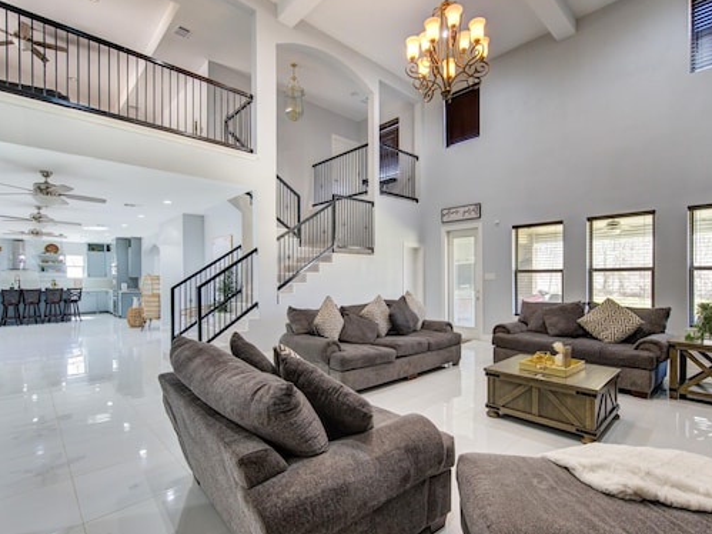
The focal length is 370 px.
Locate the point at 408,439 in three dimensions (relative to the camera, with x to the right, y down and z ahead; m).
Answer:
(0.24, 0.80, 1.71)

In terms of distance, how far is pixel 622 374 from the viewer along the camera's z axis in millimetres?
4086

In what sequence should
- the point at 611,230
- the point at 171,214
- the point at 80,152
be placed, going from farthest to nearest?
the point at 171,214 → the point at 611,230 → the point at 80,152

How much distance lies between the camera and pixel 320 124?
9.28 metres

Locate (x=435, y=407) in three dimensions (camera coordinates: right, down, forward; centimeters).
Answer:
(78, 139, 365)

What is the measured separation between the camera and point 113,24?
20.5ft

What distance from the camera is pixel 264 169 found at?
5.66 metres

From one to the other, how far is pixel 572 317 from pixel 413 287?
3.53 m

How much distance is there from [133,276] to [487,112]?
38.0 ft

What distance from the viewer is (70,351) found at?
21.0 ft

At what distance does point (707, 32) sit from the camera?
520 cm

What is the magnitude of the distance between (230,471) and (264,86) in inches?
221

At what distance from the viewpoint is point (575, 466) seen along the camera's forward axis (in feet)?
5.29

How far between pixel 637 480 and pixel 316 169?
8.51 meters

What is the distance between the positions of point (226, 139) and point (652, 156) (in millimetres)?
7005

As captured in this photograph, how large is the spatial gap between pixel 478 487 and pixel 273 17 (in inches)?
261

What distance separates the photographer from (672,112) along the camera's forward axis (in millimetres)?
5396

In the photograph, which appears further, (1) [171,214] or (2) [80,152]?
(1) [171,214]

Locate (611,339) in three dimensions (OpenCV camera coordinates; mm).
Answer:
(3099, 884, 4614)

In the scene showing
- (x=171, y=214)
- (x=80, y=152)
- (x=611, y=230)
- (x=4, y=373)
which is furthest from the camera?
(x=171, y=214)

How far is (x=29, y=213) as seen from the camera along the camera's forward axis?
290 inches

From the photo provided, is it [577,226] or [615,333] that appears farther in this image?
[577,226]
